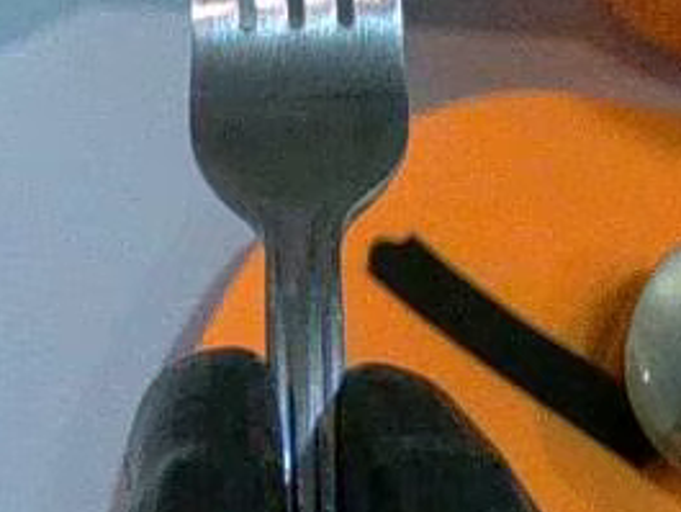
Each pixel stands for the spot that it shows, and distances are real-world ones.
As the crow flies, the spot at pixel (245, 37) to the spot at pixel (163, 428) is 5.5 cm.
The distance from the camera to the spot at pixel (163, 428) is 8.0 cm.
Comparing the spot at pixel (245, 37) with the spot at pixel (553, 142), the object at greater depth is the spot at pixel (553, 142).
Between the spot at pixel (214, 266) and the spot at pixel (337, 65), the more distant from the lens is the spot at pixel (214, 266).
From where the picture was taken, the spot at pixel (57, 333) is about 25.0 cm away.
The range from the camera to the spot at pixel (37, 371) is 24.1 cm.
